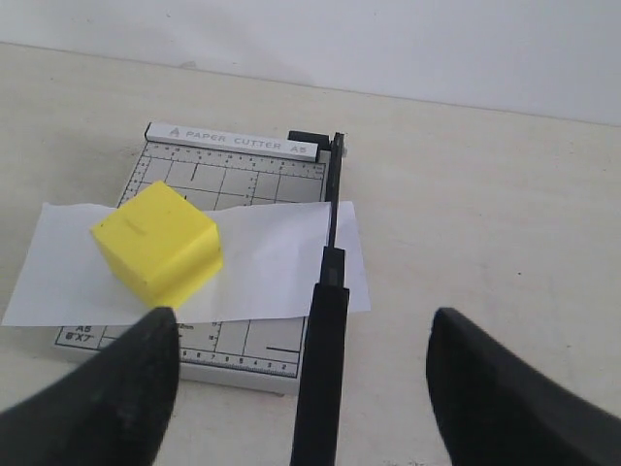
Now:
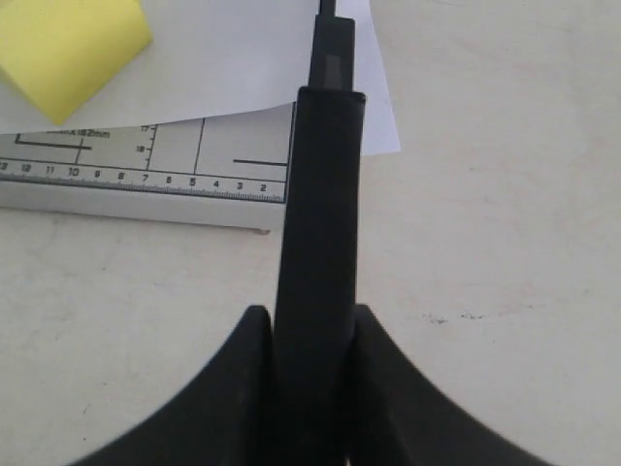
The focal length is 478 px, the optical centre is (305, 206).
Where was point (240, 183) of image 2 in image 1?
[269, 363]
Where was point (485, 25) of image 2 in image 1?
[429, 258]
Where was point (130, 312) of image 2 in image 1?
[190, 447]
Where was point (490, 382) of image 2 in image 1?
out of view
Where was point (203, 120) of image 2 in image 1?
[249, 321]
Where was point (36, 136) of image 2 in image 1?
hidden
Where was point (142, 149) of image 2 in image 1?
[212, 337]
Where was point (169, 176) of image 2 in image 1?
[227, 356]
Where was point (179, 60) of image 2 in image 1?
[237, 281]
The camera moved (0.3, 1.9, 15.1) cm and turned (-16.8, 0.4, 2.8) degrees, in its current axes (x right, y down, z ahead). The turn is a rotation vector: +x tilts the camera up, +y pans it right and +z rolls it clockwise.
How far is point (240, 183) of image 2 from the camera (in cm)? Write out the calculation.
Match in image 1: (269, 363)
Lens distortion: small
Corrected for the turn = (269, 363) rotated by (16.8, -0.4, -2.8) degrees = (272, 219)
Parallax in y = 219 - 183 = 36 px
Pixels from centre = 219 - 206 = 13 px
Depth = (focal length * move down - pixels from centre * move ahead) / parallax = (478 * 1.9 - 13 * 15.1) / 36 = (908.2 - 196.3) / 36 = 711.9 / 36 = 19.8 cm
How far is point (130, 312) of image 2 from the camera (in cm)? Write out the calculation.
Match in image 1: (190, 447)
Lens distortion: small
Corrected for the turn = (190, 447) rotated by (16.8, -0.4, -2.8) degrees = (205, 295)
Parallax in x = 205 - 130 = 75 px
Pixels from centre = 205 - 305 = -100 px
Depth = (focal length * move right - pixels from centre * move ahead) / parallax = (478 * 0.3 - (-100) * 15.1) / 75 = (143.4 - (-1510)) / 75 = 1653.4 / 75 = 22.0 cm
